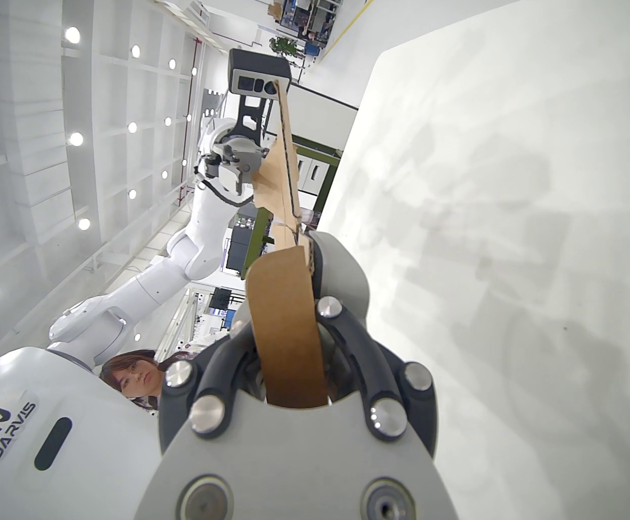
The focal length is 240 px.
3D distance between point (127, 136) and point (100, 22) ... 1.87 metres
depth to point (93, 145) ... 3.75 metres
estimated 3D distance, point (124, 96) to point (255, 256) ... 5.34 metres
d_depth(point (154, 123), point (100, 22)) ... 1.78 metres
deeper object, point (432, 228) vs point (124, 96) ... point (124, 96)
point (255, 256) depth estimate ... 1.12 metres
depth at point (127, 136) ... 4.38 metres
